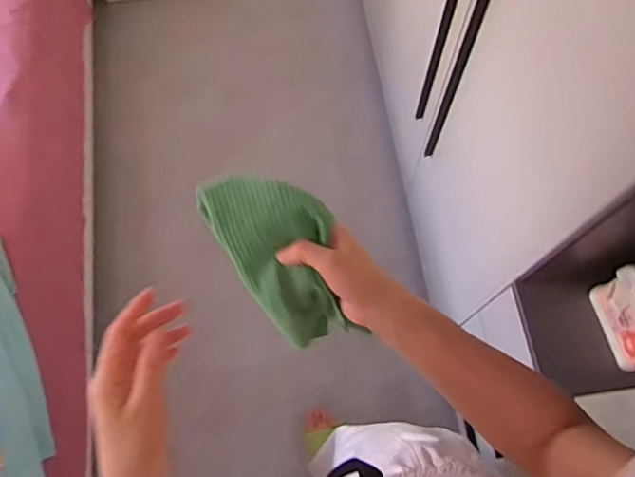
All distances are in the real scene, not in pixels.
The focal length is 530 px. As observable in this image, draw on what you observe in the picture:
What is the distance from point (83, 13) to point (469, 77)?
1.344 m

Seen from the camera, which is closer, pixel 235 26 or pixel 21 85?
pixel 21 85

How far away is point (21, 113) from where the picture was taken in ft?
4.113

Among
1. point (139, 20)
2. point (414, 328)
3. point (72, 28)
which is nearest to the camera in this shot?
point (414, 328)

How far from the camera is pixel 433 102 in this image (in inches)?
45.39

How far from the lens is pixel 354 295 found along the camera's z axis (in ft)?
1.554

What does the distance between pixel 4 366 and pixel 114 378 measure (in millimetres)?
768

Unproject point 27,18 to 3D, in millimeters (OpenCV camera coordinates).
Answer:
(-733, -555, 1343)

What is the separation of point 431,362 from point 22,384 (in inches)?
34.70

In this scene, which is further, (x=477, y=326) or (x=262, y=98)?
(x=262, y=98)

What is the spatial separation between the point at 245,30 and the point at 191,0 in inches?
8.38

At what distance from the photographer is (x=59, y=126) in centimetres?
142.4

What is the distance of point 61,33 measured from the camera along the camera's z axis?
5.086ft

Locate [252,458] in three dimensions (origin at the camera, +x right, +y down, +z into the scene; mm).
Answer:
(-169, 575, 1390)

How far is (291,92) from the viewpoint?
2016 mm

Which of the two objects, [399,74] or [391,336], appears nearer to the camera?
[391,336]

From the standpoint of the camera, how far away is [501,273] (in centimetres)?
107.9

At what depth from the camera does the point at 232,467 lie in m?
1.357

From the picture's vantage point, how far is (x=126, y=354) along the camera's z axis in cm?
42.1

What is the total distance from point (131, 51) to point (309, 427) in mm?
1407

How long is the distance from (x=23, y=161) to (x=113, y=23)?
0.841 metres

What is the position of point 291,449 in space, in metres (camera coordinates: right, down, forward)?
(-0.069, 0.571, 1.437)

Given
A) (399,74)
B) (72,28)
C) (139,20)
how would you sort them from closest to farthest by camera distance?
1. (399,74)
2. (72,28)
3. (139,20)
